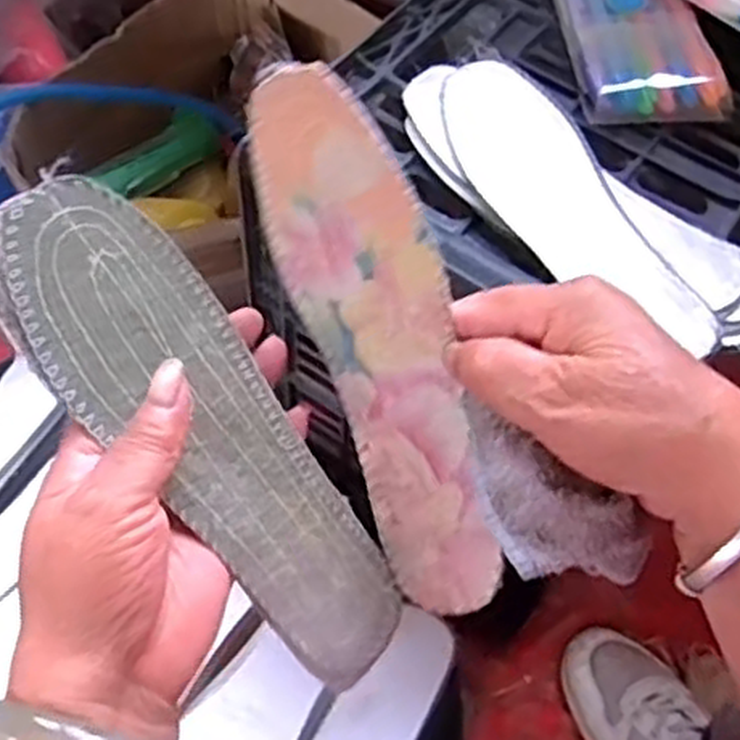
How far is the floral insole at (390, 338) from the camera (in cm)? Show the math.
Endpoints: (282, 62), (488, 604)
Physical size ≈ 22.6 cm
Size in pixels = sqrt((488 - 282)^2 + (604 - 62)^2) = 580 px
Focal length ≈ 900 px
Depth = focal length * physical size / size in pixels = 900 * 22.6 / 580 = 35.1 cm
